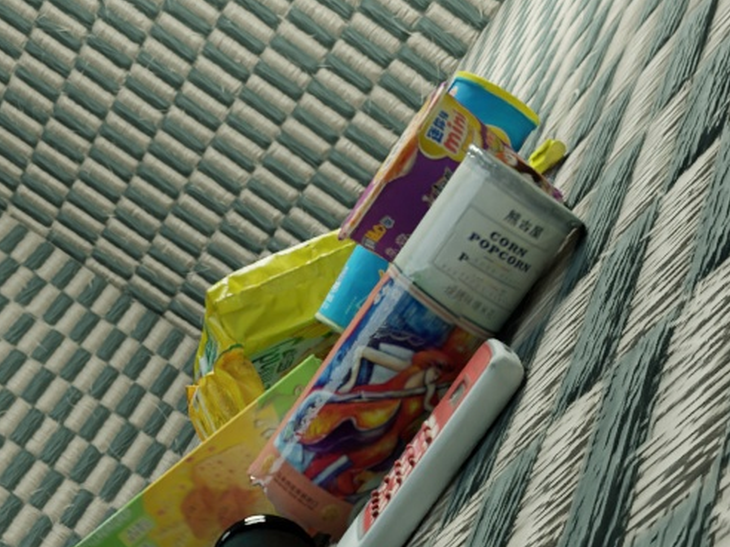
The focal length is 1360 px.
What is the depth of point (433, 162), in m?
0.74
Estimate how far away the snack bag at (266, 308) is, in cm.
117.8
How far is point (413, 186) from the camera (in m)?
0.97
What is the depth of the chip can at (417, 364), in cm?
72.2
